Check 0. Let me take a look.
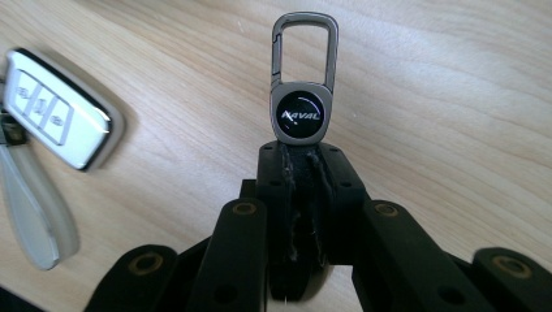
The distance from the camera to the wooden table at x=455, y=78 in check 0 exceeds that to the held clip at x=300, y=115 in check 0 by 5.4 cm.
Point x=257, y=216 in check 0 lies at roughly 7.1 cm from the camera.
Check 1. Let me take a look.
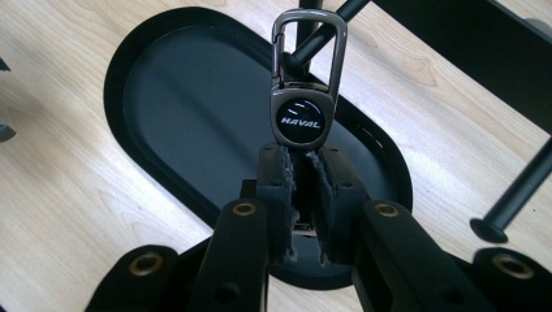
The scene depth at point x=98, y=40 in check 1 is 28.2 cm.
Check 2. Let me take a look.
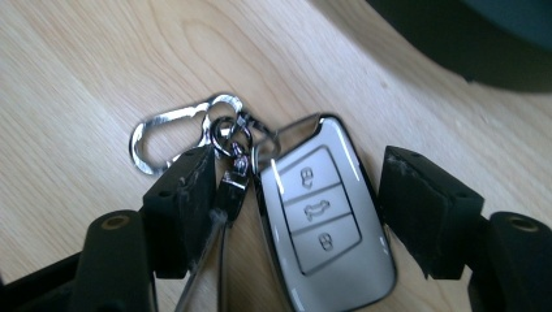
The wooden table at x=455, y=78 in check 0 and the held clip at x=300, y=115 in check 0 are 10.5 cm apart.
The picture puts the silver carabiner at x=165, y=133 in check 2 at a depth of 10.8 cm.
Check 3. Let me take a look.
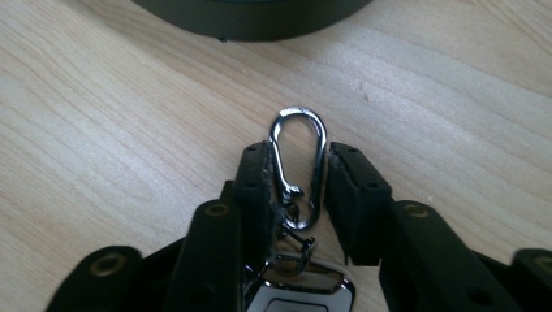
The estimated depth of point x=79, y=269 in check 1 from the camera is 26.4 cm.
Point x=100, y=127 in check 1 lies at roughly 27.5 cm from the camera.
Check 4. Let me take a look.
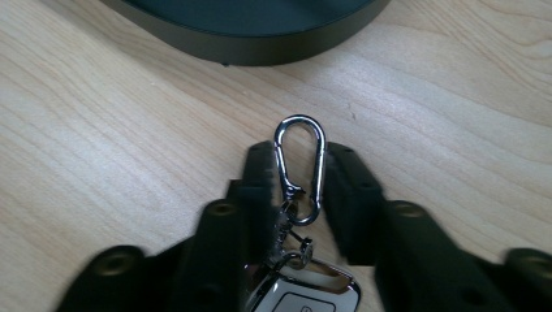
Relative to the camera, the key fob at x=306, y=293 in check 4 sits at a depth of 9.2 cm.
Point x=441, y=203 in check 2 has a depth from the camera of 6.6 cm.
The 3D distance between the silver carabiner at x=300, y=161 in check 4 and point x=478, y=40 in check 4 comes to 9.9 cm.
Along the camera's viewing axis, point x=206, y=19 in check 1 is 26.2 cm out.
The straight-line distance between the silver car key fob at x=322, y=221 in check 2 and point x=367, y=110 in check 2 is 4.7 cm.
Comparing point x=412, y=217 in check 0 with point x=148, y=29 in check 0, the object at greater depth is point x=148, y=29 in check 0.
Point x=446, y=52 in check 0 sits 14.5 cm from the camera.
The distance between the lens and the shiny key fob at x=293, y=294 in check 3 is 8.8 cm.
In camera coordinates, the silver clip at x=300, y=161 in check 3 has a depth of 10.7 cm.
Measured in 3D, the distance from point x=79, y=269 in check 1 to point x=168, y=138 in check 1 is 14.9 cm.
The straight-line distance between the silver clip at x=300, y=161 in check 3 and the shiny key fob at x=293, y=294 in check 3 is 4.6 cm.
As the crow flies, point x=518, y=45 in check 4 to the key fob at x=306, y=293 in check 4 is 14.1 cm.
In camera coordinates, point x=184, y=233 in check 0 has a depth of 16.9 cm.
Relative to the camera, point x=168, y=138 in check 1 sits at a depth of 27.0 cm.
